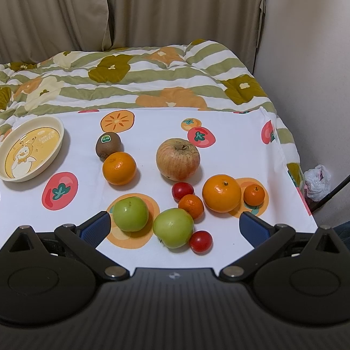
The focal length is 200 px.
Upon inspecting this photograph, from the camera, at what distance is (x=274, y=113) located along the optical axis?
0.687 metres

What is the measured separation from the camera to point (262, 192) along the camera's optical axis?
31.1 centimetres

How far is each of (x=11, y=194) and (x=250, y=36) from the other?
5.148ft

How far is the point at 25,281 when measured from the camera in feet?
0.139

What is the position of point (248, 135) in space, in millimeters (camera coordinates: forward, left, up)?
(431, -167, 90)

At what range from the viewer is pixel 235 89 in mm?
860

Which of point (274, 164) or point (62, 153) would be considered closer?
point (274, 164)

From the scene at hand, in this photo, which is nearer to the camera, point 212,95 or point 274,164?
point 274,164

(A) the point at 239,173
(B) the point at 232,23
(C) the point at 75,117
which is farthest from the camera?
(B) the point at 232,23

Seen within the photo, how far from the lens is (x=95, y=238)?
108mm

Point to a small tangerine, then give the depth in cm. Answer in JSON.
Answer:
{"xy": [254, 194], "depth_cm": 31.1}

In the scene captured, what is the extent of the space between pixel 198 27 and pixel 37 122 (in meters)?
1.255

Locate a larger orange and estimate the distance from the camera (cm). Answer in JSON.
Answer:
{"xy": [221, 193], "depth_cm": 29.2}

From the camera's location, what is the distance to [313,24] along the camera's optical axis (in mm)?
556

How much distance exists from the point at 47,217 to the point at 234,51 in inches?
61.29

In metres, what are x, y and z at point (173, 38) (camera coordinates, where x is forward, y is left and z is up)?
(1.189, 0.008, 0.969)

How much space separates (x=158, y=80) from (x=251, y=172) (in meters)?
0.683

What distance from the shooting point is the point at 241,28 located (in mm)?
1096

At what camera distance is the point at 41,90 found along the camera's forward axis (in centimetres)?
86.7
